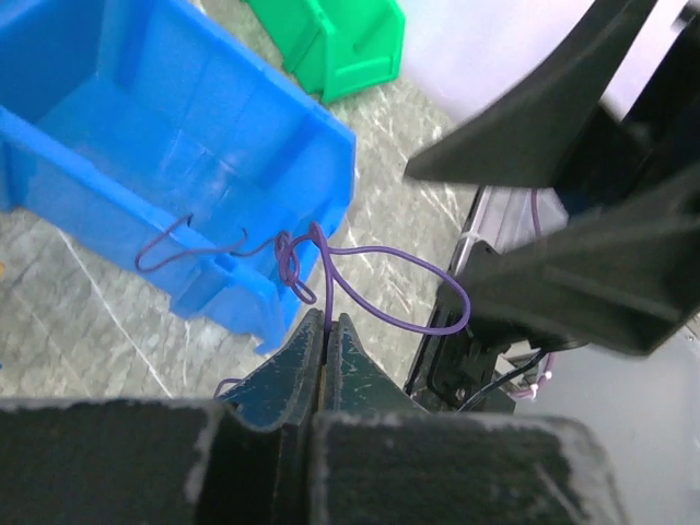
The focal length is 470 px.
Input: What depth does the camera see point (x=209, y=322) at?
1. 9 centimeters 2. 14 centimeters 3. 36 centimeters 4. 22 centimeters
Output: 3
Input: How far is point (x=408, y=245) from where the picture was taken?
1. 50 centimeters 2. 24 centimeters
Output: 1
Input: From where the camera stands, is point (x=464, y=445) or point (x=210, y=251) closer?
1. point (x=210, y=251) 2. point (x=464, y=445)
Output: 2
Input: Distance of point (x=305, y=105) from the lens?
1. 34 centimeters 2. 16 centimeters 3. 23 centimeters
Output: 1
Input: Depth comparison between point (x=490, y=146) and point (x=13, y=388): which is farther?
1. point (x=13, y=388) 2. point (x=490, y=146)
Output: 1
